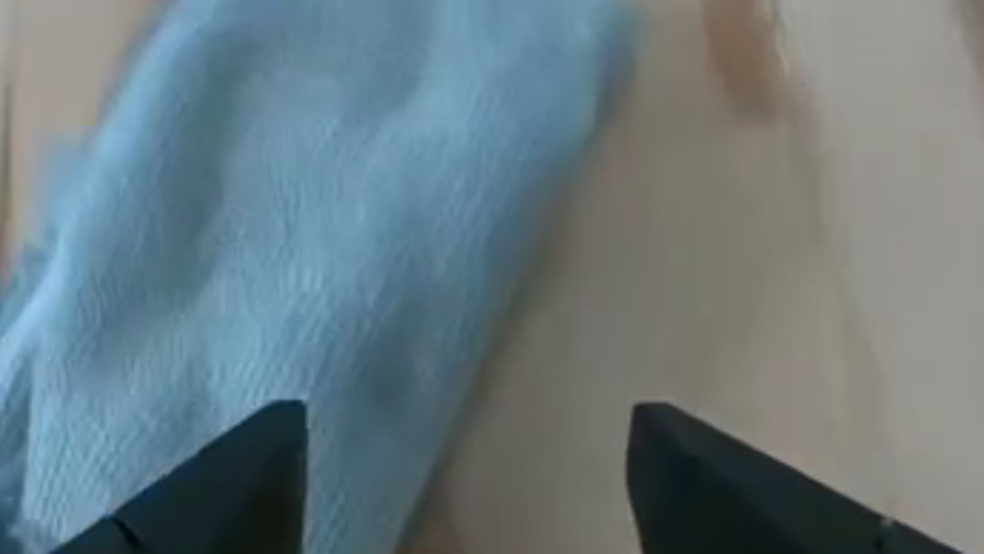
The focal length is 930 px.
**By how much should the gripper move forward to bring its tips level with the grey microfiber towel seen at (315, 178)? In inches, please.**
Roughly 3.1 inches.

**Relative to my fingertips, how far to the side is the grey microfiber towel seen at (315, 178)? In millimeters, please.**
About 27 millimeters left.

